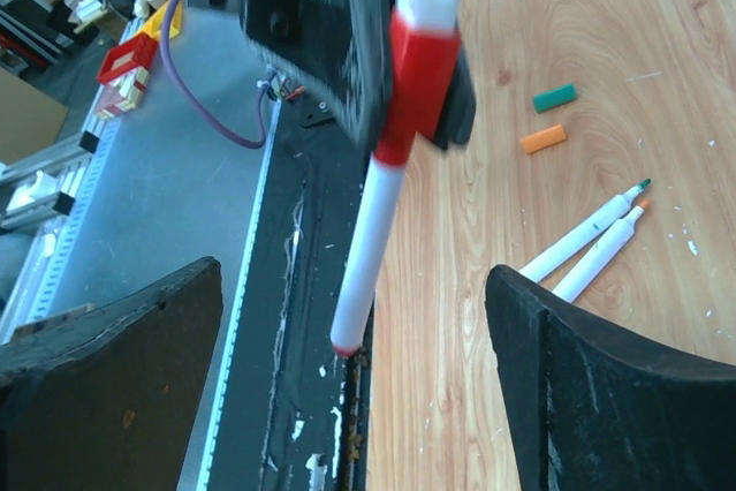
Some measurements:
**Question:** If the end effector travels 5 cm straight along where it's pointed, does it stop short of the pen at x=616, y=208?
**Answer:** Yes.

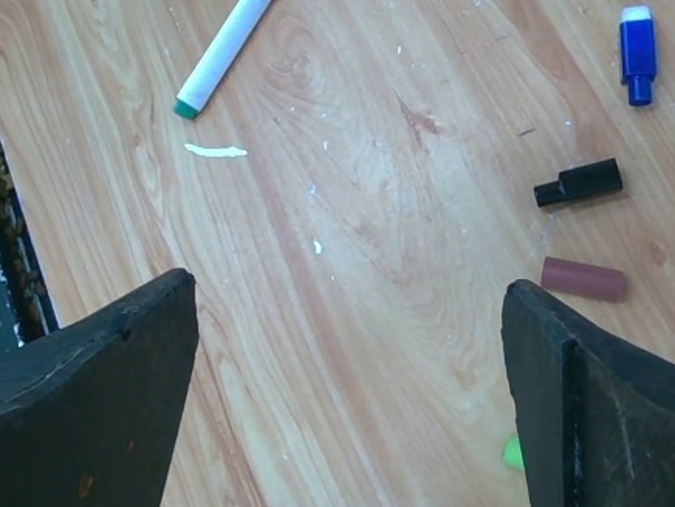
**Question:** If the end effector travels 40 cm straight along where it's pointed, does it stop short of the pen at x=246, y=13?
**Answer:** No.

